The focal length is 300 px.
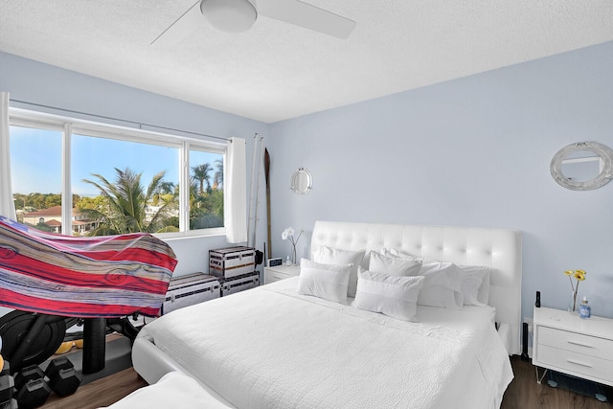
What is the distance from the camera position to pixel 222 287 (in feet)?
11.8

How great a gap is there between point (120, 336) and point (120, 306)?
1003mm

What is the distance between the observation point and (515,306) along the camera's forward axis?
2488mm

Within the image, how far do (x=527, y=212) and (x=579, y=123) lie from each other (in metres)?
0.76

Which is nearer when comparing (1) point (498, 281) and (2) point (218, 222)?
(1) point (498, 281)

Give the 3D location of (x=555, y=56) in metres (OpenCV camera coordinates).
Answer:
(1.97, -1.17, 2.41)

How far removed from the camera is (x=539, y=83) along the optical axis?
247 centimetres

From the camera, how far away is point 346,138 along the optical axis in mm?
3670

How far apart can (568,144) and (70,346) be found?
444cm

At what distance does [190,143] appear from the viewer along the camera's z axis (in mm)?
3781

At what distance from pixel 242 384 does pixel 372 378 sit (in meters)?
0.63

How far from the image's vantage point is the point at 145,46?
2.28 metres

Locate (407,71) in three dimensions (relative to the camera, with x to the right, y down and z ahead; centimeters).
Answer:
(90, -118, 270)

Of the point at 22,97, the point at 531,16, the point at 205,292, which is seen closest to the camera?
the point at 531,16

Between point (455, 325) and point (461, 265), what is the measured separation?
0.71 metres

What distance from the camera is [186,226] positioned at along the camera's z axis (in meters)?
3.72

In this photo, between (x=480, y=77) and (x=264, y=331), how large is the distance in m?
2.81

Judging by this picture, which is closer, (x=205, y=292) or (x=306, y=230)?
(x=205, y=292)

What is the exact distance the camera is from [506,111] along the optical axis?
2625mm

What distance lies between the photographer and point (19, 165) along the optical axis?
266 cm

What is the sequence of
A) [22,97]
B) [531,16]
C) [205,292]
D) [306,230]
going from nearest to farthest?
[531,16] < [22,97] < [205,292] < [306,230]

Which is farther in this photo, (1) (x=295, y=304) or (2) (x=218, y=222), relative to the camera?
(2) (x=218, y=222)

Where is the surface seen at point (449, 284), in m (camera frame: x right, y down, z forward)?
(1.13, 0.63, 2.41)
